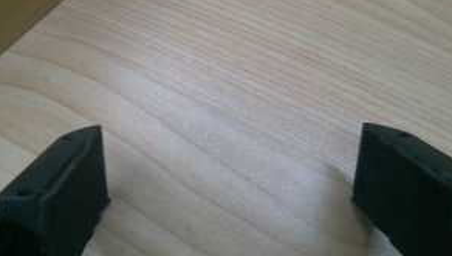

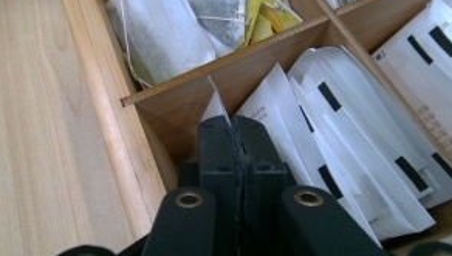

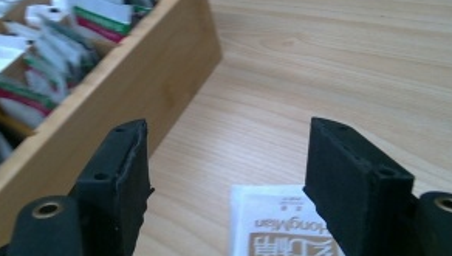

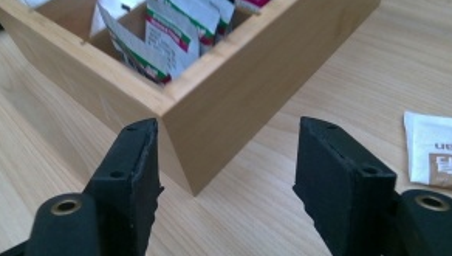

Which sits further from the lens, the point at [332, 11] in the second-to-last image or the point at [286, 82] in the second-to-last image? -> the point at [332, 11] in the second-to-last image
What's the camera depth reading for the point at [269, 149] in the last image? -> about 8.5 inches
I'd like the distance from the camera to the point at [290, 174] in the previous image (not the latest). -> about 8.1 inches
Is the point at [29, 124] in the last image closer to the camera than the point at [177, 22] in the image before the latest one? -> no
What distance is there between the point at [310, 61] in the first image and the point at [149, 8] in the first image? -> about 2.7 inches
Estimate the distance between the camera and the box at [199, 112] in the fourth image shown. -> about 6.5 inches
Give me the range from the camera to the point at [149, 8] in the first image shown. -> about 5.5 inches
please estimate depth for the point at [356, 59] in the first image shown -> about 5.2 inches
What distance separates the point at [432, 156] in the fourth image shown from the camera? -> about 7.7 inches
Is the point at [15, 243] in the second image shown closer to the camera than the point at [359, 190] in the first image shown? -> no
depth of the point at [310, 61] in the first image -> about 5.1 inches
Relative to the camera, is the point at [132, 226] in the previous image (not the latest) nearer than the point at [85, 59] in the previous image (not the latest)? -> yes
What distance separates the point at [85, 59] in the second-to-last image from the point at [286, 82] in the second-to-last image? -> about 5.6 inches
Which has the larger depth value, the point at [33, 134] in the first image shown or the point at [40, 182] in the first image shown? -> the point at [33, 134] in the first image shown
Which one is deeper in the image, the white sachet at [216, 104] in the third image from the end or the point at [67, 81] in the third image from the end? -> the point at [67, 81] in the third image from the end
